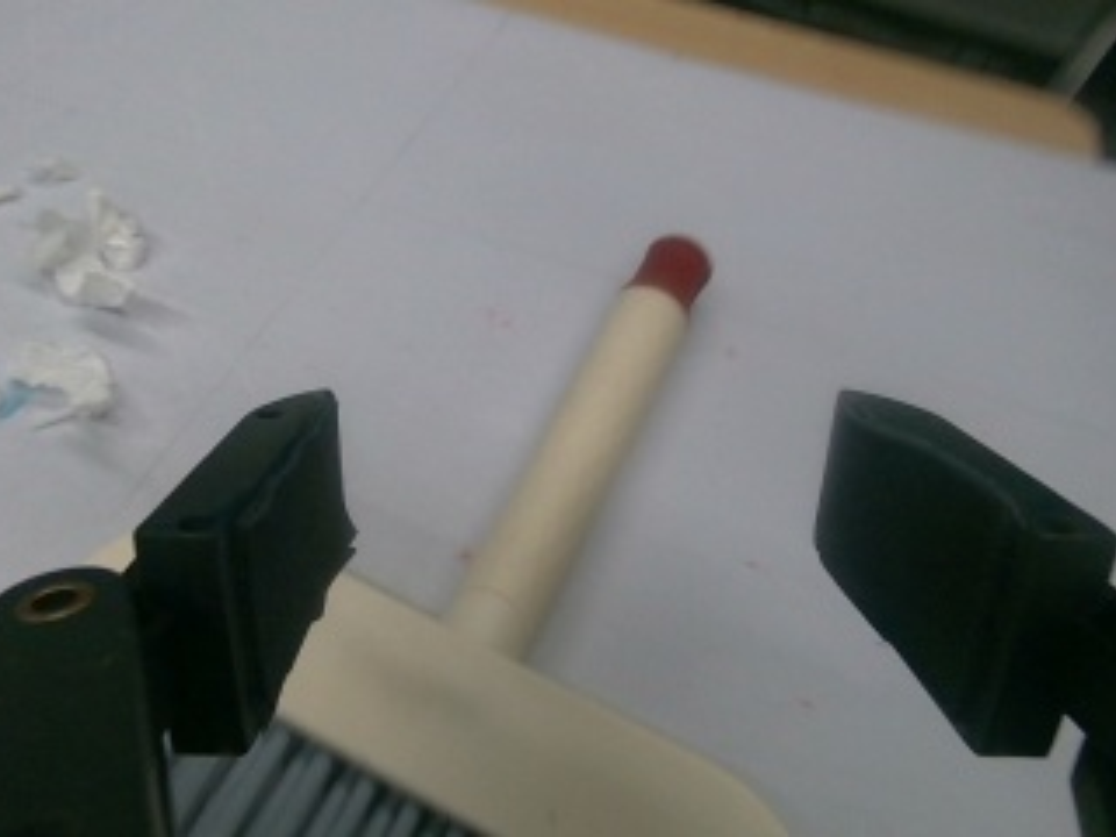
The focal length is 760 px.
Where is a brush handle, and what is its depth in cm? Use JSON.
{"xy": [577, 462], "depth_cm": 20.5}
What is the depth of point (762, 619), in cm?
18.7
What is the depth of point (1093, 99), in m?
1.373
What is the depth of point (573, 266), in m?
0.253
